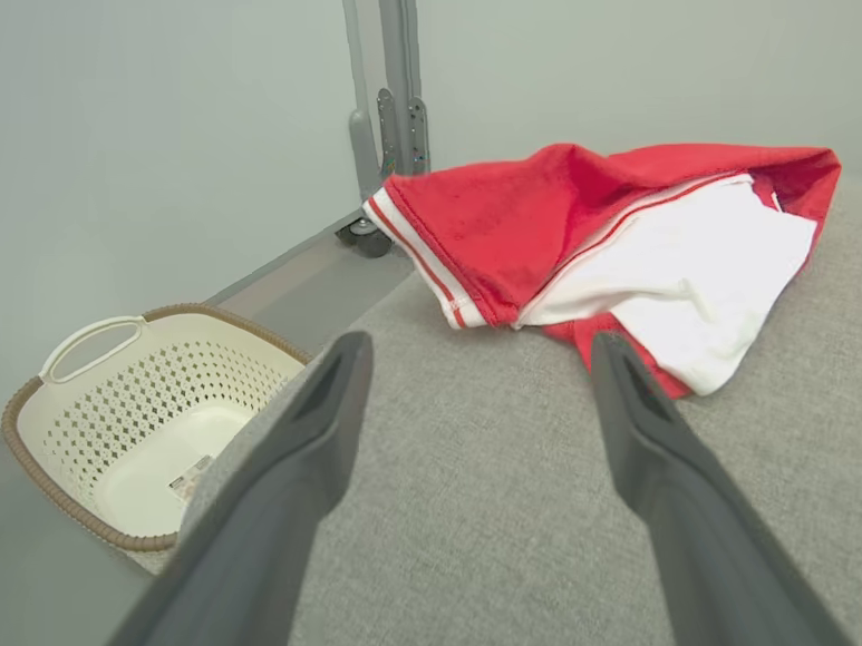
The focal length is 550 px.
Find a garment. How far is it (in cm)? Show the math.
Location: (647, 244)
Endpoints: (418, 270), (797, 270)
Size in the image = 797 − 418 = 379 px
True size ≈ 18.3 cm
Distance from the camera = focal length × true size ÷ size in the image = 550 × 18.3 ÷ 379 = 26.6 cm
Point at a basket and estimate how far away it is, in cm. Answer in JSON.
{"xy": [116, 428], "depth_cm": 64.2}
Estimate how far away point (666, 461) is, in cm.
7.6
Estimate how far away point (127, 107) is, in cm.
59.9
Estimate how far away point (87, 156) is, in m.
0.583
